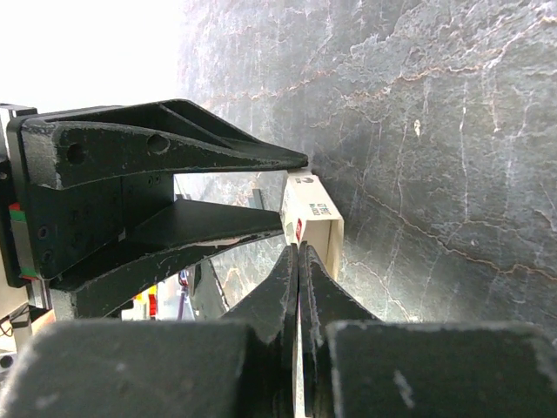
The z-distance from the camera to the spot at (458, 349) is three centimetres.
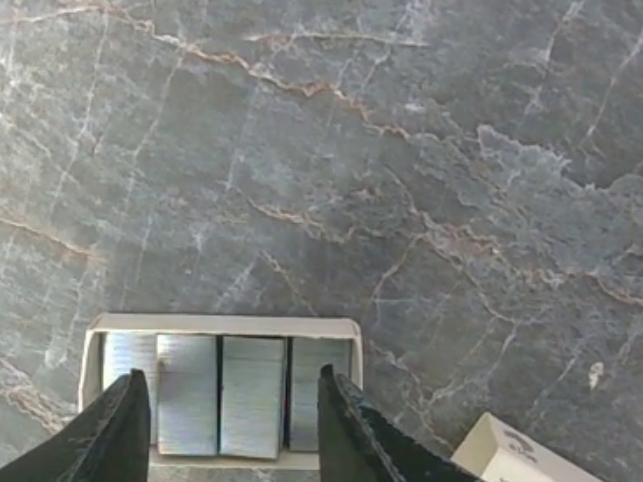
The z-distance from the camera to the spot at (395, 62) is sixteen centimetres.
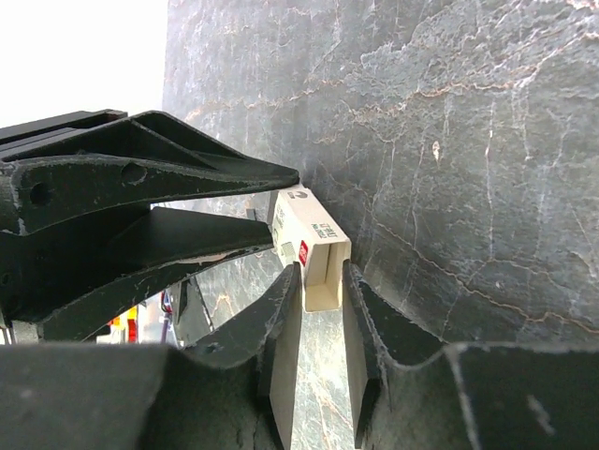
The z-distance from the camera to the spot at (97, 309) is seventeen centimetres.
